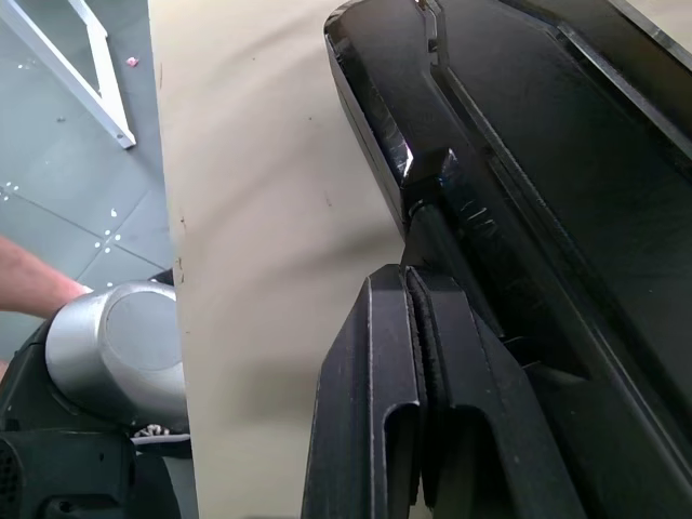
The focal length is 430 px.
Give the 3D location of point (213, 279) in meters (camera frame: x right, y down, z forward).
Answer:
(-0.040, 0.007, 0.136)

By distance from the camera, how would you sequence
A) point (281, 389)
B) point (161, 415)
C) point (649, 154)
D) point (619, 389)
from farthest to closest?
point (161, 415) > point (281, 389) > point (649, 154) > point (619, 389)

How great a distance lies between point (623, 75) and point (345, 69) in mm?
71

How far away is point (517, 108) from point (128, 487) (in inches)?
10.55

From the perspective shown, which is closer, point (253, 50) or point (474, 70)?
point (474, 70)

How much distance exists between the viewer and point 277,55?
0.611 ft

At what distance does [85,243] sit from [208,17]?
0.900 m

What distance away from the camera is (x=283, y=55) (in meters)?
0.185

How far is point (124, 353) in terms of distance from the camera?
0.254 meters

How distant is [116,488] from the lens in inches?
8.98

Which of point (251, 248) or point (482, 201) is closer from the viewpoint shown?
point (482, 201)

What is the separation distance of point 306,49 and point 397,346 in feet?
0.525

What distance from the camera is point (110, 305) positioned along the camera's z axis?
0.262 m

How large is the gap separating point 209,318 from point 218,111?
0.304 feet

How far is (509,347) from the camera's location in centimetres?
7.7

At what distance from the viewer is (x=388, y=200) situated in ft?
0.414

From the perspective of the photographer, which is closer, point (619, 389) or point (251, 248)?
point (619, 389)

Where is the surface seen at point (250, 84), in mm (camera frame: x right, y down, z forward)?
(-38, -74, 181)

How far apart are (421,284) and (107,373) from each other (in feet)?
0.747

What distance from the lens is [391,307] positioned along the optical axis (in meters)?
0.073

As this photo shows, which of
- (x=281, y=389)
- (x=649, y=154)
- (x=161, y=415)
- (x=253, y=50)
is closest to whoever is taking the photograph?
(x=649, y=154)

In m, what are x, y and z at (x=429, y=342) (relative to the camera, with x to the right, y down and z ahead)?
(0.014, 0.013, 0.067)

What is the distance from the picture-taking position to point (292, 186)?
14.8 cm
